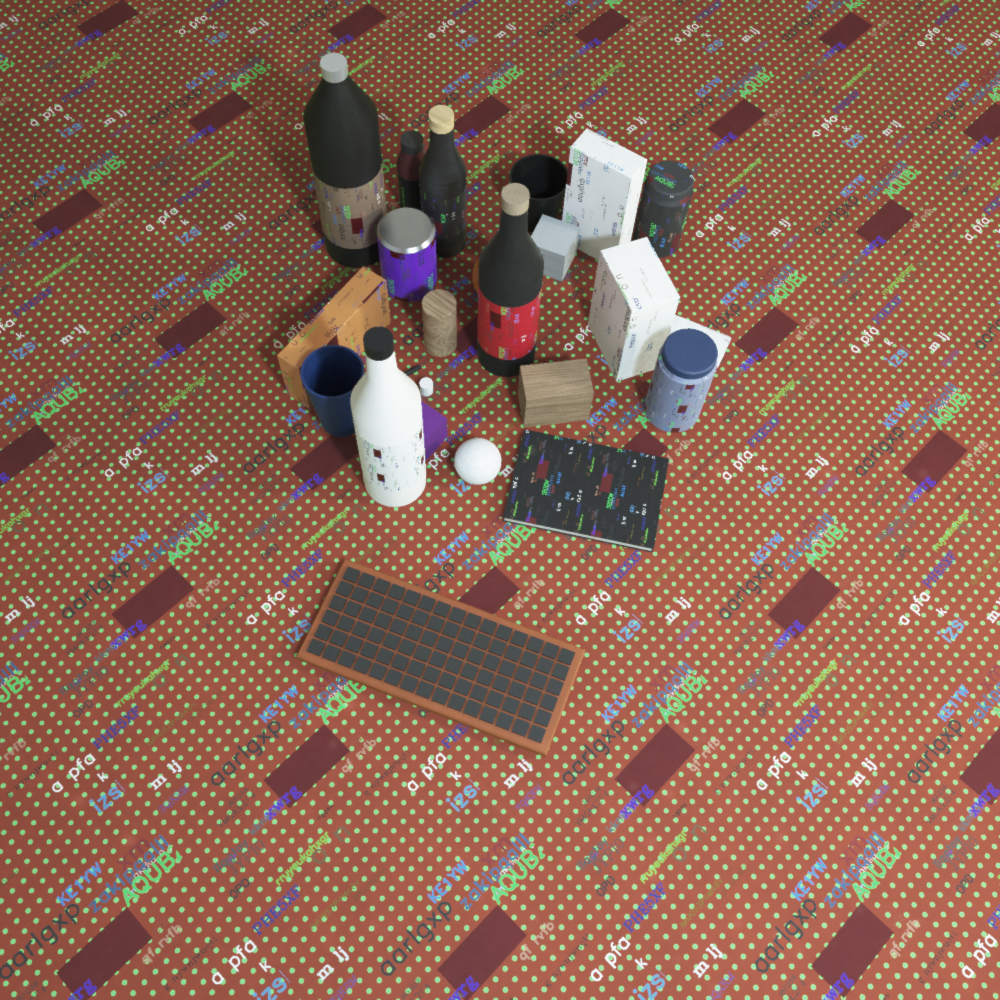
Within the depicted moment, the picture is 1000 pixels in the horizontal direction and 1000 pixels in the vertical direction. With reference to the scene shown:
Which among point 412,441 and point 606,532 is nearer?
point 412,441

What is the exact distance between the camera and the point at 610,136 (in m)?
1.627

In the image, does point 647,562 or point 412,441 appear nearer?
point 412,441

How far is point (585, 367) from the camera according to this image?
1.370 meters

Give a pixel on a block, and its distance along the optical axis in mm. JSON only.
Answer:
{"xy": [556, 245], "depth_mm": 1468}

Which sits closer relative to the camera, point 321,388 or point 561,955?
point 561,955

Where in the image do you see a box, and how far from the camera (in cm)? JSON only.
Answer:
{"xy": [631, 307], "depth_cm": 130.3}

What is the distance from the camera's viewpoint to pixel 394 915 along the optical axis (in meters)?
1.144

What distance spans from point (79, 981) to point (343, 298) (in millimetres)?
809

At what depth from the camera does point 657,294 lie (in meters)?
1.313

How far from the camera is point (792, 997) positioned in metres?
1.120

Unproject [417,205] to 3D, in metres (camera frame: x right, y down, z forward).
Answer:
(-0.113, -0.403, 1.521)

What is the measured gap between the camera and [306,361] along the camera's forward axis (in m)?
1.311

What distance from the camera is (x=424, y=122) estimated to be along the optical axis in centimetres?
162.9

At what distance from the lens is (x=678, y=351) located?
4.255 ft

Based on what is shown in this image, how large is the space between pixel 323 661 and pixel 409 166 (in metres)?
0.659

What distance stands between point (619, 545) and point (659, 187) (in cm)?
46.5

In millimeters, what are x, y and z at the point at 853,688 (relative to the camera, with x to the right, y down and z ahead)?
(402, 215, 1266)

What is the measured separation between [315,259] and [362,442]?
0.398 metres
